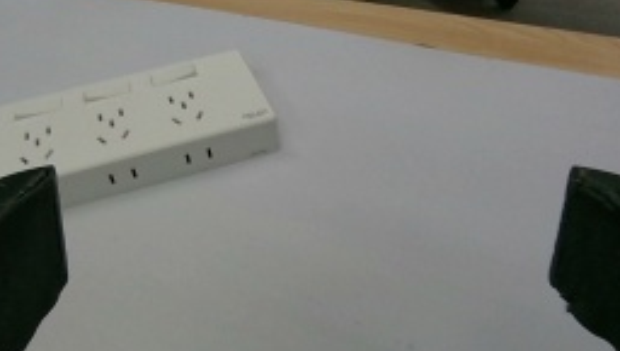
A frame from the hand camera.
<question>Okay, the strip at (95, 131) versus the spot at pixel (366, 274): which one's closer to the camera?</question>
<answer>The spot at pixel (366, 274)</answer>
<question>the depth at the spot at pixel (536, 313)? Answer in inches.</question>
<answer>About 9.2 inches</answer>
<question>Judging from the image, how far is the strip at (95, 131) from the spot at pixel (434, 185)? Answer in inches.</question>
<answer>About 7.6 inches</answer>
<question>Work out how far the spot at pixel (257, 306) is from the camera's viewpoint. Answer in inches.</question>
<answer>About 9.4 inches</answer>
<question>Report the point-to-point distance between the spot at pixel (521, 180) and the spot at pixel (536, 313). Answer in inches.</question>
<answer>About 3.2 inches</answer>
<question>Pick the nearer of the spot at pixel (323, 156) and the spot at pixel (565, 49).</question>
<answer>The spot at pixel (323, 156)</answer>
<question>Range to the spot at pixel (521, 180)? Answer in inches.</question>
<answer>About 11.5 inches</answer>
